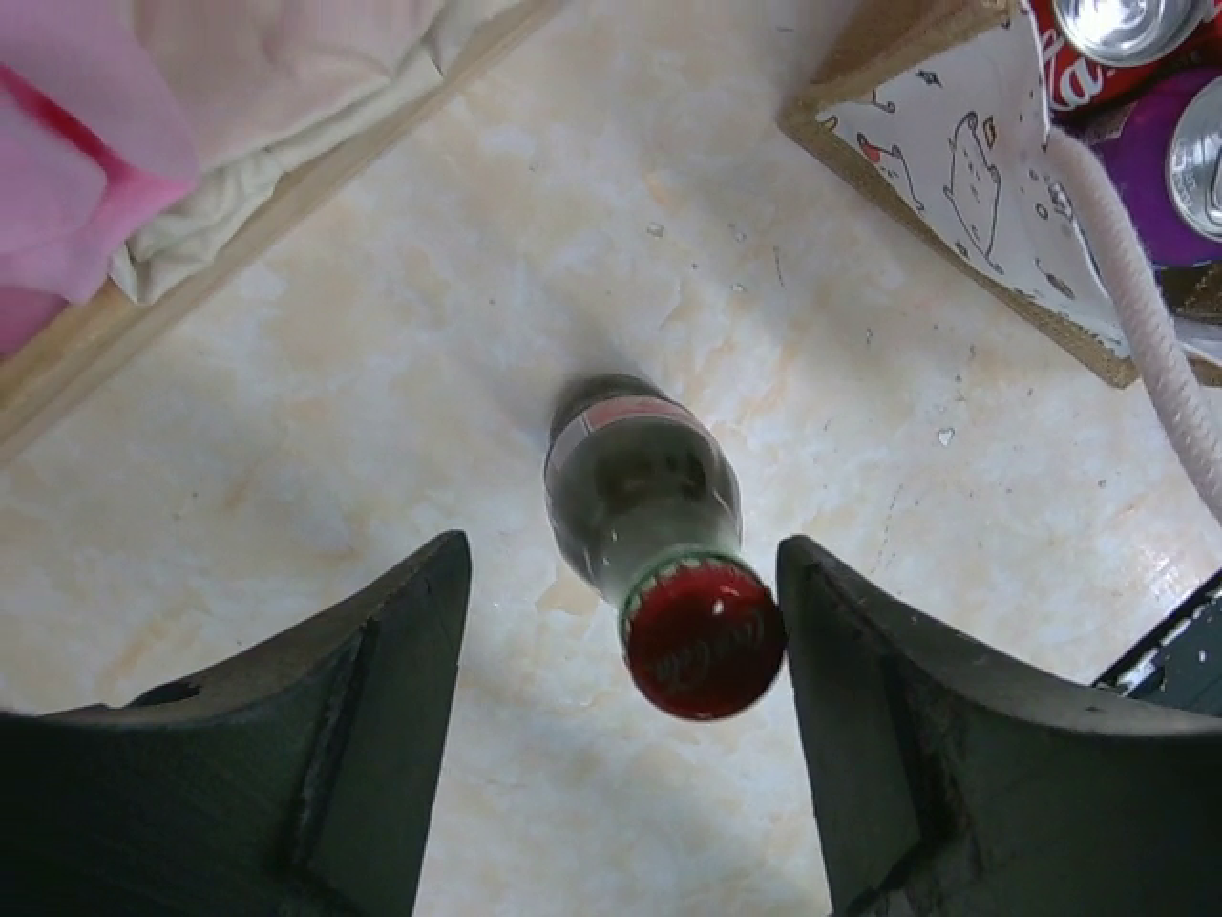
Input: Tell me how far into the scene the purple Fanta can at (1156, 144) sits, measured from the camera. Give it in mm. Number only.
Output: 240
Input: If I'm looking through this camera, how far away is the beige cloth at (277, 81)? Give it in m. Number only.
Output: 0.254
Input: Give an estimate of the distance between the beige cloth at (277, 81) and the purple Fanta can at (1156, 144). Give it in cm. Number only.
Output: 29.4
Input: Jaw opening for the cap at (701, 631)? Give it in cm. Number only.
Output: 2.6
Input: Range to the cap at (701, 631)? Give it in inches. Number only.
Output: 4.8
